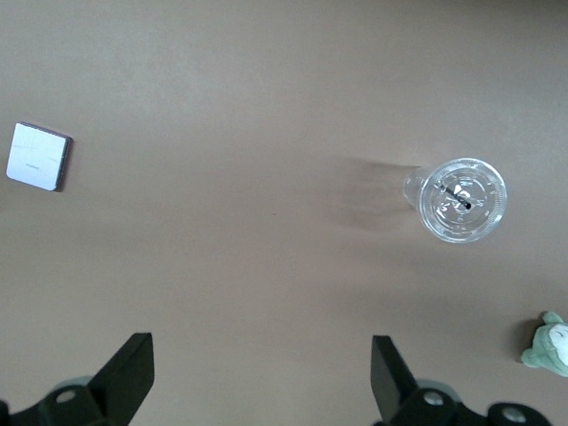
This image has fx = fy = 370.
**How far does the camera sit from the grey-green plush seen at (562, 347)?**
Looks like 0.53m.

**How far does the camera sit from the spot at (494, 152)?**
Looks like 0.54m.

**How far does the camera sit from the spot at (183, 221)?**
Looks like 0.58m.

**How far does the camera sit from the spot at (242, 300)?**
Looks like 0.60m.

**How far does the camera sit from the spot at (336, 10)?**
Looks like 0.52m.

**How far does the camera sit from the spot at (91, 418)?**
Looks like 0.10m.

